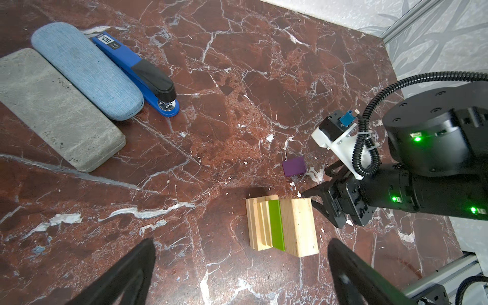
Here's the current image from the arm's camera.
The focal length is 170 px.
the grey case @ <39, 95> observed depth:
21.8 cm.
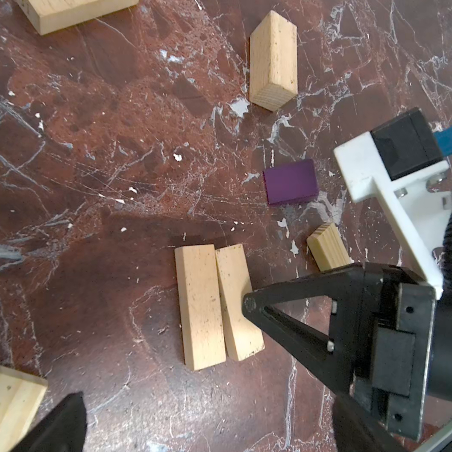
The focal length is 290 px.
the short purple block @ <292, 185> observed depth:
24.3 cm.
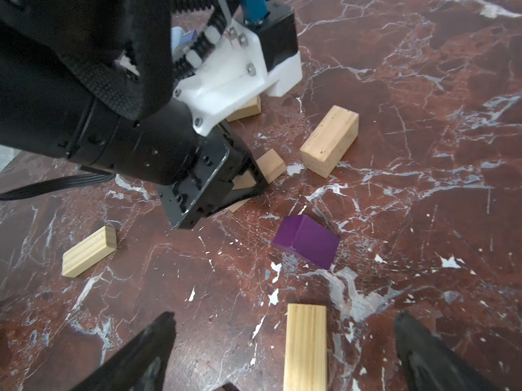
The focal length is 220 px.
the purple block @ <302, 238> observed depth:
18.2 cm.
